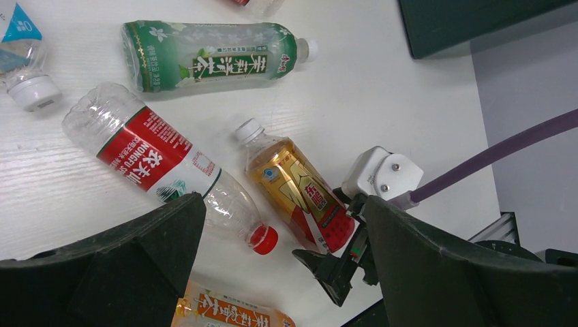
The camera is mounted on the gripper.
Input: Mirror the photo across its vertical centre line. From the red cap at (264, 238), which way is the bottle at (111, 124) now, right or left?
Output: right
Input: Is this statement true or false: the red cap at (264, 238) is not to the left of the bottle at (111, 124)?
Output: true
